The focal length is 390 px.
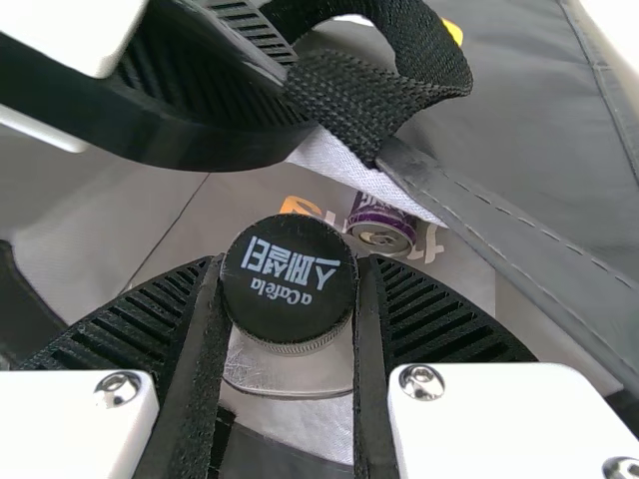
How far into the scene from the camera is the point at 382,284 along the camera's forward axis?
0.338ft

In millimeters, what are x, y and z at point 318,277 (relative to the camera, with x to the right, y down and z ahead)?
(-1, 10, 105)

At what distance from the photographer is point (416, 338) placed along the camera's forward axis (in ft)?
0.267

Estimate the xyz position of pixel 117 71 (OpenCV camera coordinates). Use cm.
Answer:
(-5.0, -4.1, 9.6)

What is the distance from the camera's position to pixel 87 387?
2.51 inches

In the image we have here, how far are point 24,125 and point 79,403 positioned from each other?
8.0 cm

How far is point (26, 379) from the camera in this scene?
0.066 metres

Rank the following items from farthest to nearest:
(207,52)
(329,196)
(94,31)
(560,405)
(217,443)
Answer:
(329,196), (217,443), (207,52), (94,31), (560,405)

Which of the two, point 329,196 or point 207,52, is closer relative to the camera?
point 207,52

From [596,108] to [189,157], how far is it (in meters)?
0.354

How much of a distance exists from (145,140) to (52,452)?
78 millimetres

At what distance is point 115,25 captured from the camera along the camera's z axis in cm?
9.2

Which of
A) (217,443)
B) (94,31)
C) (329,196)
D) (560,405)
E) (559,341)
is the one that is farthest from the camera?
(329,196)

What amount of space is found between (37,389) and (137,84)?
73mm

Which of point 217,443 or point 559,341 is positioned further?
point 559,341

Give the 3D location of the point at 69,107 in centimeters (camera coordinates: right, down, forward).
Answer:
(-6.3, -3.3, 9.7)

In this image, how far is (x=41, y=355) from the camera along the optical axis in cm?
7.6

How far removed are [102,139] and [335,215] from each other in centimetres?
26.6

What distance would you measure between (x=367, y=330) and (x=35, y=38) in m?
0.096

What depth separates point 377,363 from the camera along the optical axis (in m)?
0.076

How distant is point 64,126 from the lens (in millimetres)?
102

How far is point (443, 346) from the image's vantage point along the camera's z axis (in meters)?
0.079

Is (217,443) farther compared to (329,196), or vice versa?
(329,196)
